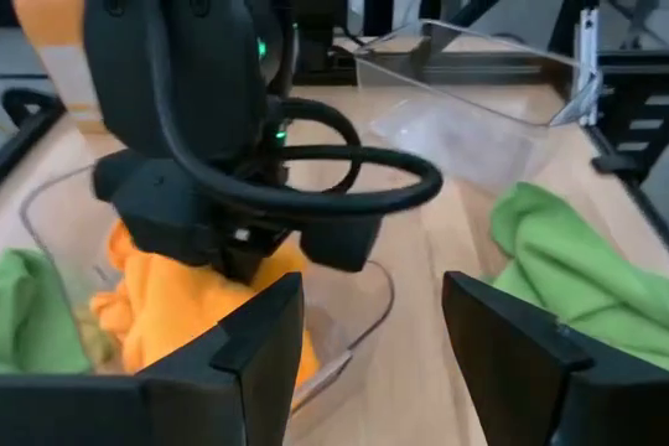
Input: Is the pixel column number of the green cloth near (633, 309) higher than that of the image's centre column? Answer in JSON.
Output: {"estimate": "yes"}
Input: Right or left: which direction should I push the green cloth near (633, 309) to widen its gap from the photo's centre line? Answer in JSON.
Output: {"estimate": "right"}
